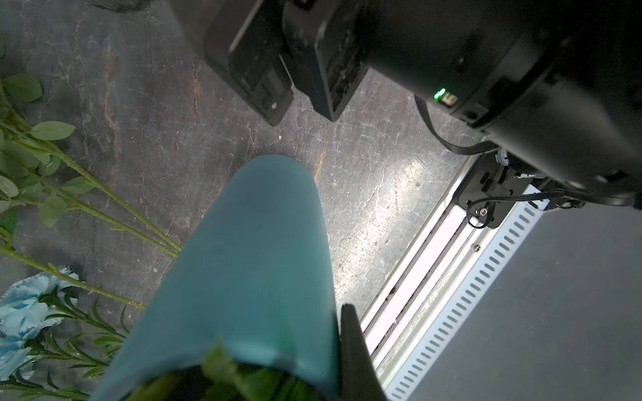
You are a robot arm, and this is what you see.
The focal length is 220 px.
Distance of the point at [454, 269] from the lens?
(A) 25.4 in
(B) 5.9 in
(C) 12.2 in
C
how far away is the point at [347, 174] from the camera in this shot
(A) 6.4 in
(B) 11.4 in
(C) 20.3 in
B
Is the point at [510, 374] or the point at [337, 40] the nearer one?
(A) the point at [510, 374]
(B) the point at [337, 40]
B
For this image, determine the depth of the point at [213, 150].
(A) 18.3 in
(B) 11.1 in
B
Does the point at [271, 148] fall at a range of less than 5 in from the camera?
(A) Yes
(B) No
B
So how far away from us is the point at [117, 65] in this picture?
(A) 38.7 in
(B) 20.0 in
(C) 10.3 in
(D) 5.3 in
C
